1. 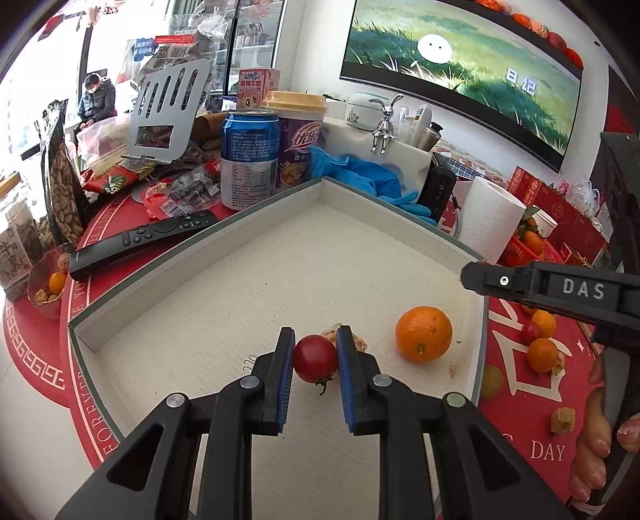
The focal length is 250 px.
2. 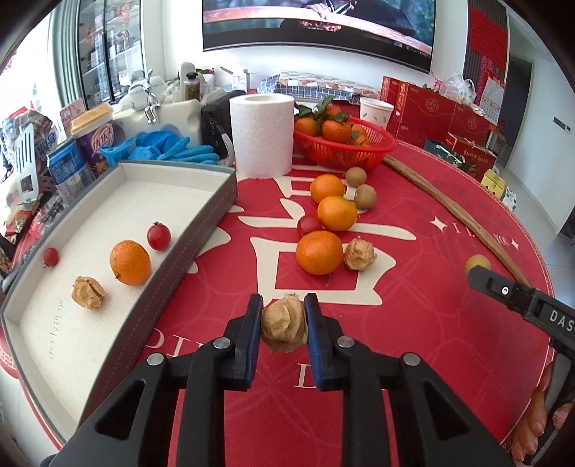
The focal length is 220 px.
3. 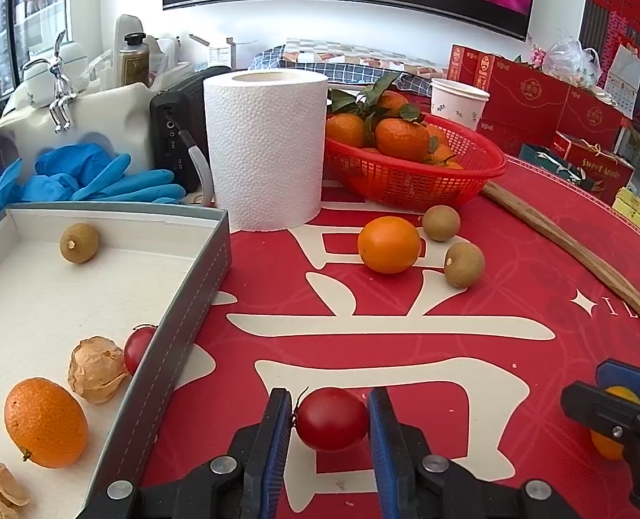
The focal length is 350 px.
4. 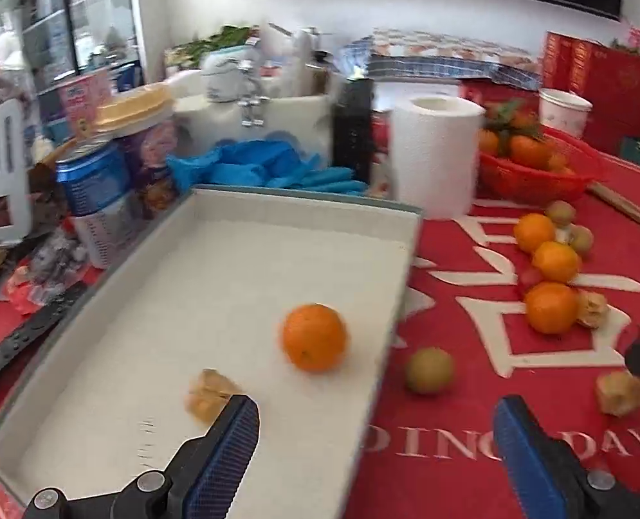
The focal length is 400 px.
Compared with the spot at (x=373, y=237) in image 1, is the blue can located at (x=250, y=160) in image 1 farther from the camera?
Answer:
No.
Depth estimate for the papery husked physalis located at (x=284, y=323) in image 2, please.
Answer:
100 mm.
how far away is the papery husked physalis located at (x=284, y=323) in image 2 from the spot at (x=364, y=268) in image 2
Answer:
95 mm.
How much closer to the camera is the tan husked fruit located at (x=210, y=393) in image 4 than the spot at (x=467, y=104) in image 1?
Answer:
987 mm.
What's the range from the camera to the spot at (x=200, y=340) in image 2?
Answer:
135 mm.
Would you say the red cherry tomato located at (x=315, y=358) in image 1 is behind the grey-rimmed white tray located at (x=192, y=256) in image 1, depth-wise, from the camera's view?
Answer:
No.
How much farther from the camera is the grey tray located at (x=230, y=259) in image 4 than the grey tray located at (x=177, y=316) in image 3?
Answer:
177 mm.
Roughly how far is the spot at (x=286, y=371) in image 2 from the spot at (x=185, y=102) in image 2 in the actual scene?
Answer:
329 mm.
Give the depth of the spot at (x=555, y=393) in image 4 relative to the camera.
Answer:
187 mm.
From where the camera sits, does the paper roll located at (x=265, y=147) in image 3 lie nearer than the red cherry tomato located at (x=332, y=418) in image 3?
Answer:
No.
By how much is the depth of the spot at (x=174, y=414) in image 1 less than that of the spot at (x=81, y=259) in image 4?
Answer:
279 mm.
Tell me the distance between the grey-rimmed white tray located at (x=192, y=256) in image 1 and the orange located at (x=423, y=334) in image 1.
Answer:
157 mm.
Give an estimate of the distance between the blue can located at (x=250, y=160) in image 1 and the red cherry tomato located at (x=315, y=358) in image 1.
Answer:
197 mm.
